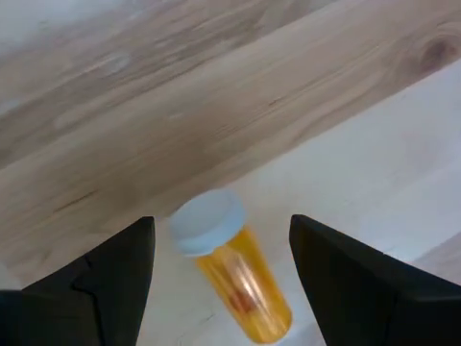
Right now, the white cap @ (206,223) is 1 centimetre from the gripper tips.
